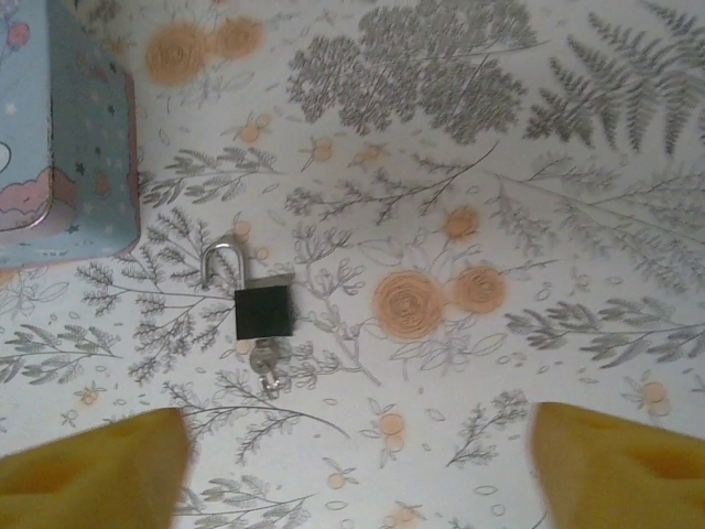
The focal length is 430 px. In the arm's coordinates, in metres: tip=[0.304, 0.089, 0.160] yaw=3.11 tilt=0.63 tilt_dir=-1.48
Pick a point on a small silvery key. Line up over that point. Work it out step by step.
Small silvery key: at (267, 364)
Going straight down, the gripper lands at: (383, 379)
Gap right in the image: about -0.063 m
Gap up in the image: about 0.009 m
Image right, in the arm's axes = (cos(yaw), sin(yaw)) = (cos(3.11), sin(3.11)) = (-1.000, 0.032)
Image up, in the arm's axes = (-sin(yaw), cos(yaw)) = (-0.032, -1.000)
Move = gap right * image right + gap up * image up = -0.063 * (-1.000, 0.032) + 0.009 * (-0.032, -1.000) = (0.063, -0.011) m
New position = tip + move = (0.304, 0.089) + (0.063, -0.011) = (0.367, 0.078) m
Distance to move = sqrt(0.063^2 + (-0.011)^2) = 0.064 m
Lined up already (within 0.02 m)? 0.064 >= 0.02, so no
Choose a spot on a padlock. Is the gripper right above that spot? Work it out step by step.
Padlock: at (263, 313)
Going straight down, the gripper lands at: (383, 379)
Gap right in the image: about -0.064 m
Gap up in the image: about 0.037 m
Image right, in the arm's axes = (cos(yaw), sin(yaw)) = (cos(3.11), sin(3.11)) = (-1.000, 0.032)
Image up, in the arm's axes = (-sin(yaw), cos(yaw)) = (-0.032, -1.000)
Move = gap right * image right + gap up * image up = -0.064 * (-1.000, 0.032) + 0.037 * (-0.032, -1.000) = (0.063, -0.039) m
New position = tip + move = (0.304, 0.089) + (0.063, -0.039) = (0.367, 0.050) m
Distance to move = sqrt(0.063^2 + (-0.039)^2) = 0.074 m
Lined up (within 0.02 m)? 0.074 >= 0.02, so no
